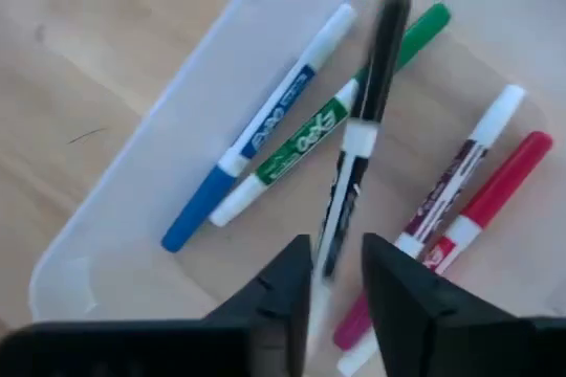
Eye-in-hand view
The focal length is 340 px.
**Question:** Compared with the spot now at the image centre, does the green marker at 428,26 slip out of the picture later or earlier when the camera turns left?
**Answer:** earlier

**Question:** If the blue marker at 232,163 tows the green marker at 428,26 behind it, which way is the pair heading in the image, right or left?
**Answer:** left

**Question:** Trimming the picture strip by strip from its top, does the green marker at 428,26 survive longer than the blue marker at 232,163?
**Answer:** no

